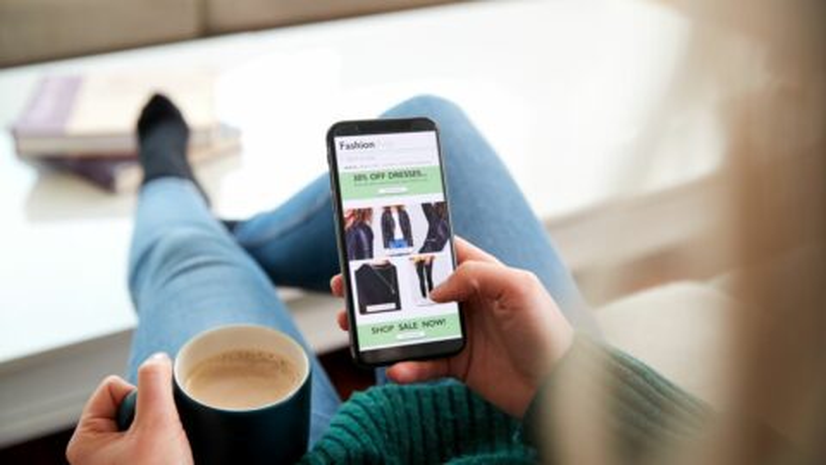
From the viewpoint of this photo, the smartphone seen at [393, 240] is 801 mm away.
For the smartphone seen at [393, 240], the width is 70 mm.
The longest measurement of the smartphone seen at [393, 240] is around 150 mm.
